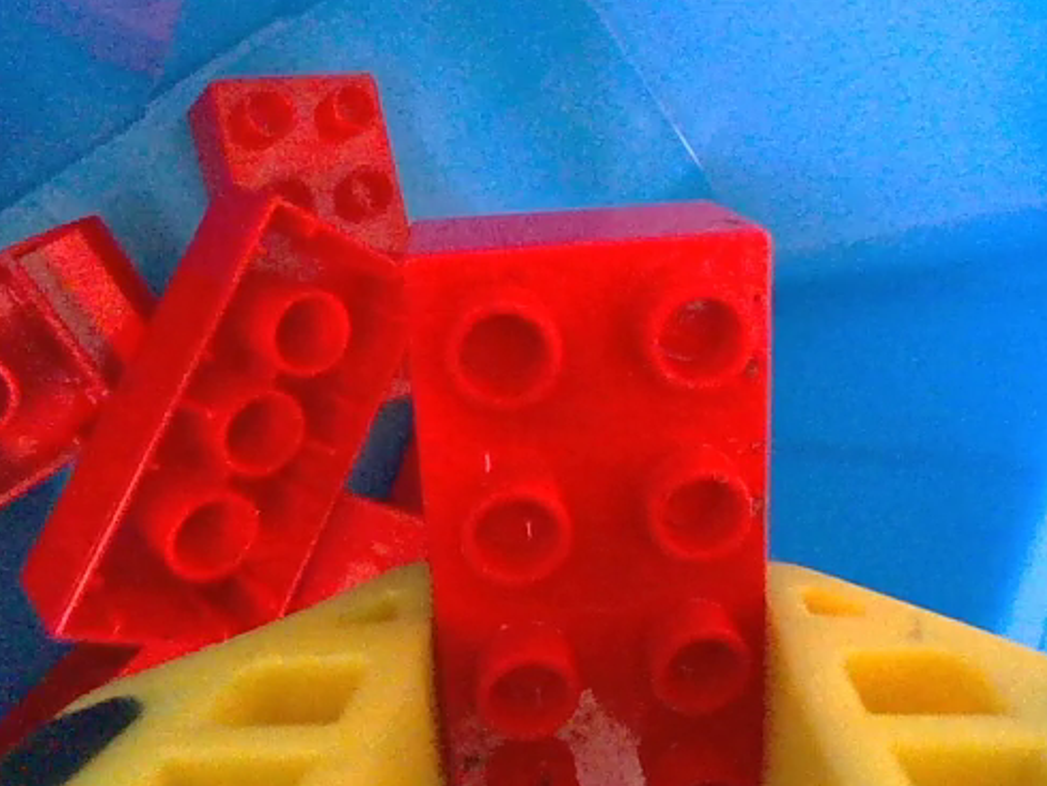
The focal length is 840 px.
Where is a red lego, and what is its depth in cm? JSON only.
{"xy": [592, 398], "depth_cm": 7.3}
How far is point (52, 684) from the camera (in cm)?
12.7
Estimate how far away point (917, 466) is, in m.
0.158
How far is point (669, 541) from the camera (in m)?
0.074
